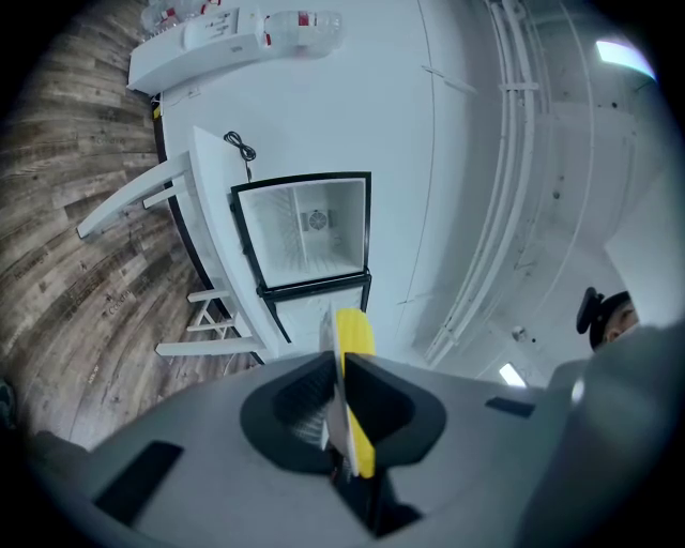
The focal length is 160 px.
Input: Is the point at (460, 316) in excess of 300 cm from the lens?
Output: No.
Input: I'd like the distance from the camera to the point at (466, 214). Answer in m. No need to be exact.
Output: The camera is 1.50 m from the point at (466, 214).
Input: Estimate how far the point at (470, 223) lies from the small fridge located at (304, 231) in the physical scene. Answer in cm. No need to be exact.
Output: Just about 194 cm.
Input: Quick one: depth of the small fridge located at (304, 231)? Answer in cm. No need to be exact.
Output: 75 cm from the camera.
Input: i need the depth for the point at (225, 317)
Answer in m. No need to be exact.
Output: About 1.30 m from the camera.
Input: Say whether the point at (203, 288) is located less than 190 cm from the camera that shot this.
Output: Yes.
